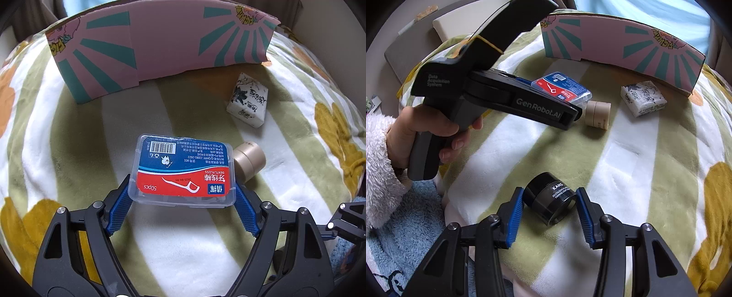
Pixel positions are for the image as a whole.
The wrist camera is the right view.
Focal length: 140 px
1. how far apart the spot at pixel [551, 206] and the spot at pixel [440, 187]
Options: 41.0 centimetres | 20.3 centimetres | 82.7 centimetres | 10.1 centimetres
20.3 centimetres
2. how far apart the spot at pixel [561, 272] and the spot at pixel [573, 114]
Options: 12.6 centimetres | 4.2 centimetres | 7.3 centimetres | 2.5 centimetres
12.6 centimetres
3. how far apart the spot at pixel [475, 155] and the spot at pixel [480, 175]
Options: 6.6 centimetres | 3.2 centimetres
3.2 centimetres
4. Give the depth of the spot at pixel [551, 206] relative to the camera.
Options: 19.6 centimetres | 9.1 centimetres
9.1 centimetres
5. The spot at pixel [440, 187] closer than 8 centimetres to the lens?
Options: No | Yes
No
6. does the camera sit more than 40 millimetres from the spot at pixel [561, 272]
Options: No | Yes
Yes
